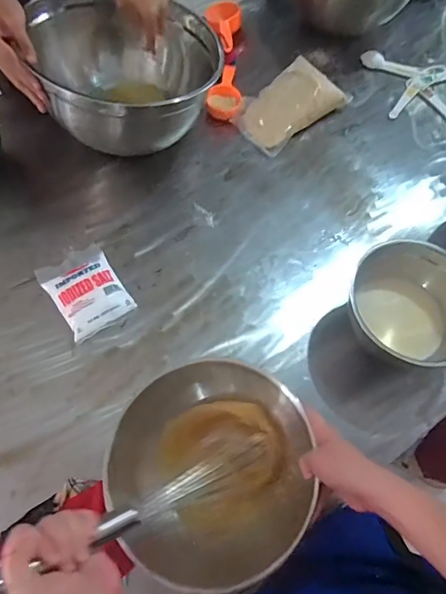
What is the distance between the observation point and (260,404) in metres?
0.547

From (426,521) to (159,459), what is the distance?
0.982 feet

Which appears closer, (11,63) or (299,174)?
(11,63)

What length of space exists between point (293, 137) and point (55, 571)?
0.741m

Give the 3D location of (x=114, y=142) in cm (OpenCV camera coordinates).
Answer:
(-17.3, -24.7, 71.3)

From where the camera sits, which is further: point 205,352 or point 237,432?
point 205,352

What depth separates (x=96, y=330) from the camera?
0.643 m

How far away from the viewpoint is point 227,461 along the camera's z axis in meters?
0.542

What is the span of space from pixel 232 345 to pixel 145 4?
0.527 meters

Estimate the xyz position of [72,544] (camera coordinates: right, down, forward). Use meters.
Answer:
(-0.126, 0.207, 0.366)

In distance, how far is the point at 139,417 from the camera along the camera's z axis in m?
0.532

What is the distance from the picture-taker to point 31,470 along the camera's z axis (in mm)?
577

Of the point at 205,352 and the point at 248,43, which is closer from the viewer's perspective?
the point at 205,352

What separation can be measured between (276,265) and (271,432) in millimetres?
289

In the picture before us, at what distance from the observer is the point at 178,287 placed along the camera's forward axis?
686 mm

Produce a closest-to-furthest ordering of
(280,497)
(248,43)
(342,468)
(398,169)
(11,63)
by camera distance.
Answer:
(342,468) → (280,497) → (11,63) → (398,169) → (248,43)

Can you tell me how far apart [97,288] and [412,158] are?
0.614 meters

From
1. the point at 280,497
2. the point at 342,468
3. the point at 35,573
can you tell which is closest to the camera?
the point at 35,573

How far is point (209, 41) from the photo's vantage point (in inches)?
28.70

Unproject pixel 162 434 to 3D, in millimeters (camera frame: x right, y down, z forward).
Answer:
(-75, 169, 540)

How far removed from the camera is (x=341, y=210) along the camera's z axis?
0.782m

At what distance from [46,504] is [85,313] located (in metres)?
0.256

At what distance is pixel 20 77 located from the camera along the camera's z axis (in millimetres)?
630
